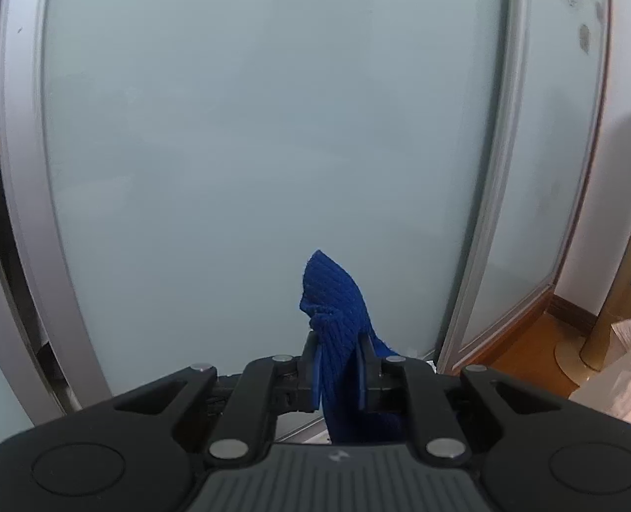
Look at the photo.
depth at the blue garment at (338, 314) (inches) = 4.7
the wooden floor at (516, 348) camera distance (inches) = 42.4
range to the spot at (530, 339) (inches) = 44.1
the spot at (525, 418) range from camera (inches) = 2.4
